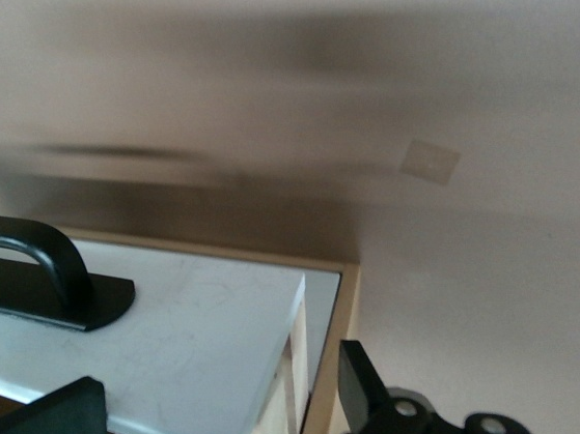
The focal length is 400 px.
How far do I need to slide sideways to line up with the handle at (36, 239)? (Unit: inches) Answer: left: 2.7
The handle: how far above or below the gripper axis, as the wrist camera sees it? (Unit: inches) Answer: up: 1.8
